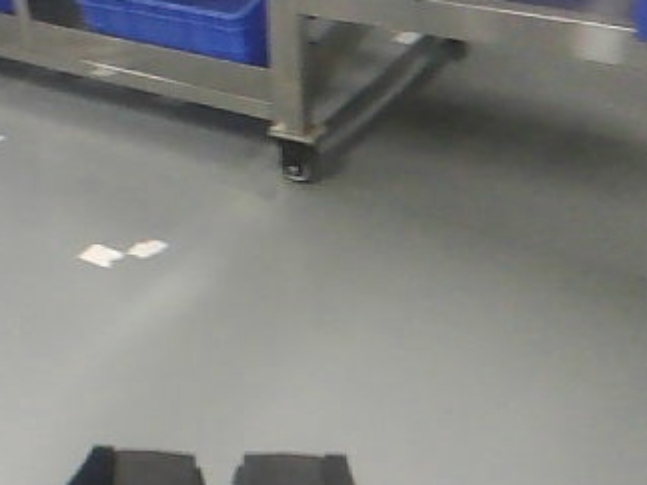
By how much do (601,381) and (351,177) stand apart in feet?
2.157

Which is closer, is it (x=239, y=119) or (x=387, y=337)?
(x=387, y=337)

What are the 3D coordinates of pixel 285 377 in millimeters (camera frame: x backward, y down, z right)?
(-1448, 197, -56)

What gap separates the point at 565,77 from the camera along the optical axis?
2274 millimetres

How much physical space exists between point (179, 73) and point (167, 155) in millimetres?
164

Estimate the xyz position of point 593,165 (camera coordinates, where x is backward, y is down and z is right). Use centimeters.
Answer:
(-195.7, -14.1, 49.5)

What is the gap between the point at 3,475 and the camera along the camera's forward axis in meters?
1.276

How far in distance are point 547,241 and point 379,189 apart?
320 millimetres

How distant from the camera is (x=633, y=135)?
6.743ft

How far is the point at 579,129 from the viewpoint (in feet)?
6.807

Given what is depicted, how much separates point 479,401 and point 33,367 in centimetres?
65.3

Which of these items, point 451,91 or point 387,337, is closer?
point 387,337

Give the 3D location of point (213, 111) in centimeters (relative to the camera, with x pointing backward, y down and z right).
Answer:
(-215.3, -28.5, -23.9)

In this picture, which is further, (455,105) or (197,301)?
(455,105)

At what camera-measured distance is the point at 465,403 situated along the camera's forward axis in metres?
1.410

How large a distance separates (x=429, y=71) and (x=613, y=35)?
0.797 metres

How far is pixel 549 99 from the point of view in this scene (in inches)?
86.22

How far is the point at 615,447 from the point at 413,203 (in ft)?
2.096

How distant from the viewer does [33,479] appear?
4.169ft

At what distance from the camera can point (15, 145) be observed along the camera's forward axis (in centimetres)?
202.8

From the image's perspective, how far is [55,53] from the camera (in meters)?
2.098
